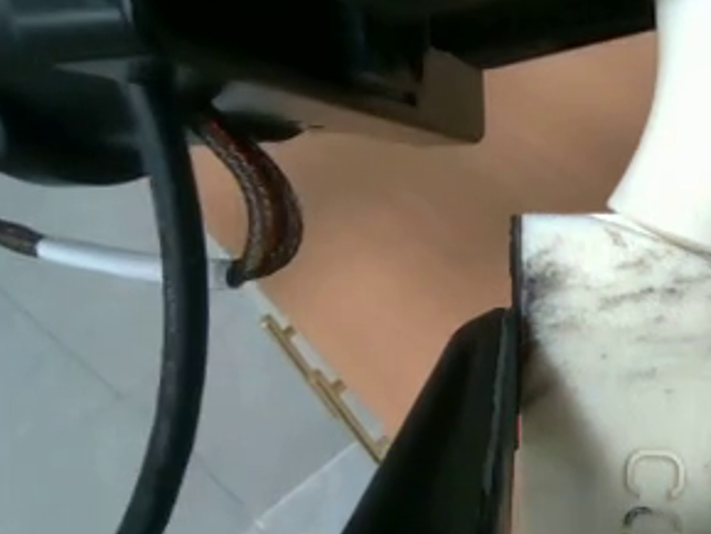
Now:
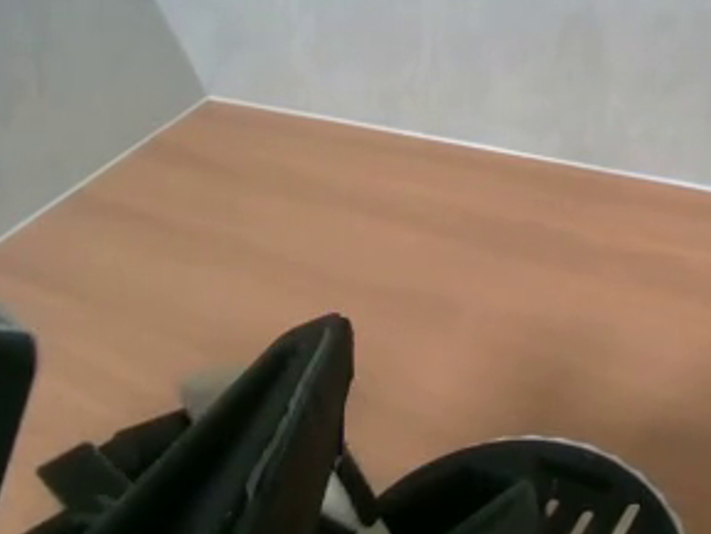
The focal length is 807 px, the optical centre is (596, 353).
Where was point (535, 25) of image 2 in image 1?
out of view
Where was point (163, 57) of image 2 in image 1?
out of view
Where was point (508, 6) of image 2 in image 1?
out of view
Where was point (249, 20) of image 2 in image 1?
out of view
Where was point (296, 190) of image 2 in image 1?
out of view
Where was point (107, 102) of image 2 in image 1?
out of view
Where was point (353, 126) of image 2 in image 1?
out of view
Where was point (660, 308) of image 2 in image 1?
out of view
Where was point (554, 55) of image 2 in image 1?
out of view
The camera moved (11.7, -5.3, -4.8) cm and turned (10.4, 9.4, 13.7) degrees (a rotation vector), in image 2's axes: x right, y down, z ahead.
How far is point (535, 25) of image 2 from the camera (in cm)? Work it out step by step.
In image 1: out of view, so can't triangulate
Depth by eye ~ 75.8 cm
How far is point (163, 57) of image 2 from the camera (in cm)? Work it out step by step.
In image 1: out of view, so can't triangulate
Depth by eye ~ 104.8 cm
